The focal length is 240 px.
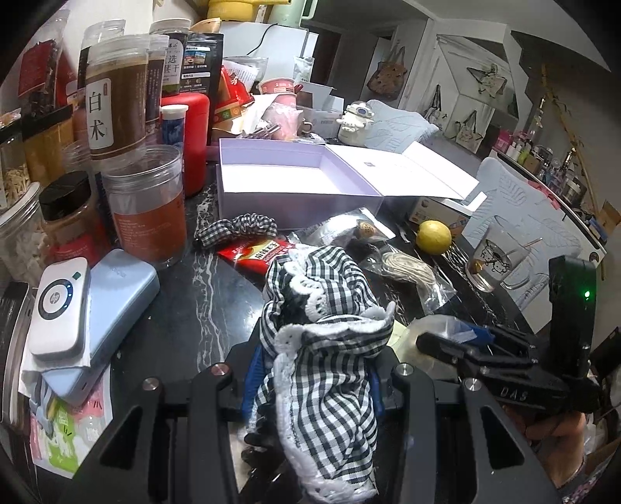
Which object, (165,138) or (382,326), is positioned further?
(165,138)

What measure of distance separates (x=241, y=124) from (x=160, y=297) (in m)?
0.400

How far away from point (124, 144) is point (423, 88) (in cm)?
231.3

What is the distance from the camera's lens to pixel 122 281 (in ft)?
0.533

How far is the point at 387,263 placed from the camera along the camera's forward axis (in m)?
0.285

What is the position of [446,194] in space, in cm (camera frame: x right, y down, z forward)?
(26.5, -13.3, 39.3)

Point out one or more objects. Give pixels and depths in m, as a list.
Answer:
- open lilac box (287,174): 0.436 m
- red canister (193,135): 0.263 m
- checked scrunchie (236,230): 0.252 m
- power bank (113,298): 0.147 m

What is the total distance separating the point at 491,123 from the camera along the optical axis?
1776mm

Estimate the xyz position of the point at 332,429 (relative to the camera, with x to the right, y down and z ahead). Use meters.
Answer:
(0.008, 0.058, 0.068)

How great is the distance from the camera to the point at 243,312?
0.689 feet

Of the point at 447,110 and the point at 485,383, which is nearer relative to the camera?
the point at 485,383

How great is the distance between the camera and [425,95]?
1.562 meters

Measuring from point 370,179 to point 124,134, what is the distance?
34.3cm

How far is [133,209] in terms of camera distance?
15.9 cm

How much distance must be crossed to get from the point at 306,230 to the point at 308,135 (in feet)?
1.499

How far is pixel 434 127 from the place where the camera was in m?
0.574

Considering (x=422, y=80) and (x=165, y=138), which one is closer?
(x=165, y=138)

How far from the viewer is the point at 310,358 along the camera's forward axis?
8.1 centimetres
